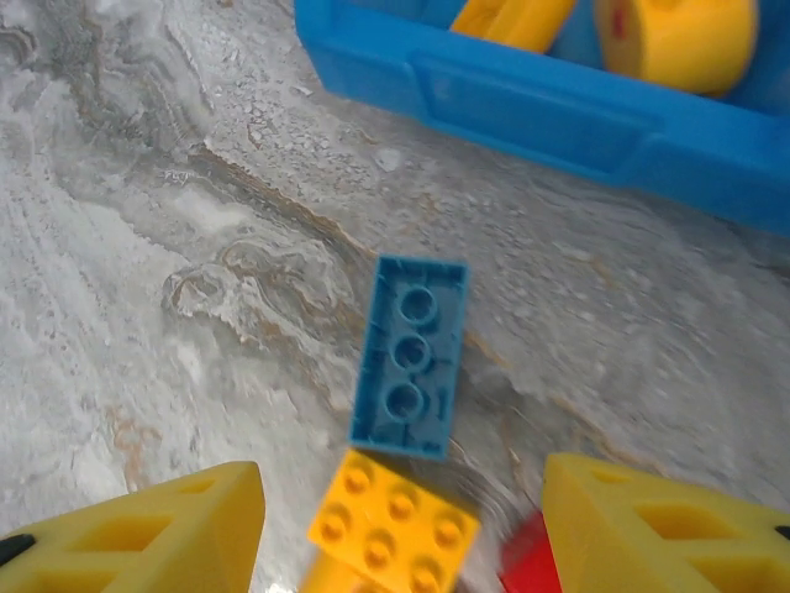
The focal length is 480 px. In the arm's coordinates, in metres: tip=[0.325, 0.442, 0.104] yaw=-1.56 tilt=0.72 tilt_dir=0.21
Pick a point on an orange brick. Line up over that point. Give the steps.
Orange brick: pixel (393, 529)
Spot straight below the gripper: (434, 459)
Gap right in the picture ≈ -0.014 m
Gap up in the picture ≈ -0.022 m
Picture right, in the arm's axes = (cos(yaw), sin(yaw)) = (cos(-1.56), sin(-1.56)) = (0.011, -1.000)
Picture up, in the arm's axes = (-sin(yaw), cos(yaw)) = (1.000, 0.011)
Move = gap right * picture right + gap up * picture up = -0.014 * (0.011, -1.000) + (-0.022) * (1.000, 0.011) = (-0.022, 0.014) m
Goal = tip + move = (0.325, 0.442) + (-0.022, 0.014) = (0.303, 0.456) m
Distance to move = sqrt((-0.022)^2 + 0.014^2) = 0.026 m
Lined up before the move (within 0.02 m)? 0.026 >= 0.02, so no
